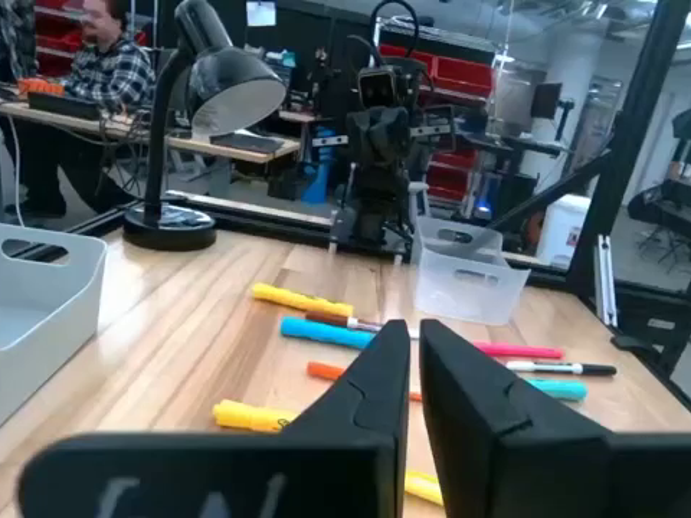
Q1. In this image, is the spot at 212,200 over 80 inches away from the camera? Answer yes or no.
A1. no

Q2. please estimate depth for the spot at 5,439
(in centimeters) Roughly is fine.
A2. 30 centimeters

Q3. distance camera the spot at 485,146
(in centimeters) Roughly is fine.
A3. 405 centimeters

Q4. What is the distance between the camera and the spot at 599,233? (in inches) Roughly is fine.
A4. 28 inches

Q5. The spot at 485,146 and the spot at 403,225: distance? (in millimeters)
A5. 3592 millimeters

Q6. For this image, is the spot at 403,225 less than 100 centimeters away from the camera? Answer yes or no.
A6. yes

